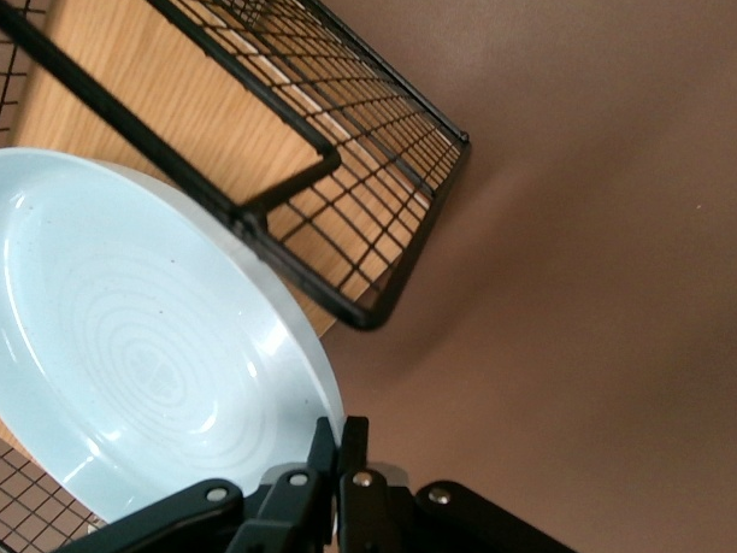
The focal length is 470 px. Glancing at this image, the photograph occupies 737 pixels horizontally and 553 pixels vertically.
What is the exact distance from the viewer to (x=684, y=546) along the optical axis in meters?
0.378

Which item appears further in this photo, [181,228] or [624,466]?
[624,466]

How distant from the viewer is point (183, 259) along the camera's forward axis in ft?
0.505

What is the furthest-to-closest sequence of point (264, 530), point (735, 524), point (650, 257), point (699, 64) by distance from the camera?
1. point (735, 524)
2. point (650, 257)
3. point (699, 64)
4. point (264, 530)

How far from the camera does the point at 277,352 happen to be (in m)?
0.159

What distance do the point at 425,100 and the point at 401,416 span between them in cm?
25.8

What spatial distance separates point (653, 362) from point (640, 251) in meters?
0.085

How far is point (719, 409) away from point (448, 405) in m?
0.195

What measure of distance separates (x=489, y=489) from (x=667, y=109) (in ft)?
1.078

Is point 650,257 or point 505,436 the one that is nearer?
point 650,257

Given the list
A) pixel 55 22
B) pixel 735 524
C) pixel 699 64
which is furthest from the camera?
pixel 735 524

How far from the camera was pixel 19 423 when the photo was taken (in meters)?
0.206

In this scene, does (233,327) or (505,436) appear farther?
(505,436)

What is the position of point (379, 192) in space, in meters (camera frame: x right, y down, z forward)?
(0.003, -0.025, 0.139)

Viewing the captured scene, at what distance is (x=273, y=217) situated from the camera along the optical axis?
15.3 cm

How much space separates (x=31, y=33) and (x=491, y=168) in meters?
0.270

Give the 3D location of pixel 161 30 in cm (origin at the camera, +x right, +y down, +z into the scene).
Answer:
(-7.0, -8.3, 15.8)

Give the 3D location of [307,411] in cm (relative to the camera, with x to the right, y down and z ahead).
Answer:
(-2.1, 4.7, 16.3)

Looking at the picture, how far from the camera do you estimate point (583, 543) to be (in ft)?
1.332

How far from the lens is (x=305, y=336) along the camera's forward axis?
0.464 ft

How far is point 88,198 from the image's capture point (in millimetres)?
154

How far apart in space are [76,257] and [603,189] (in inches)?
11.37

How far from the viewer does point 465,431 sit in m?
0.394
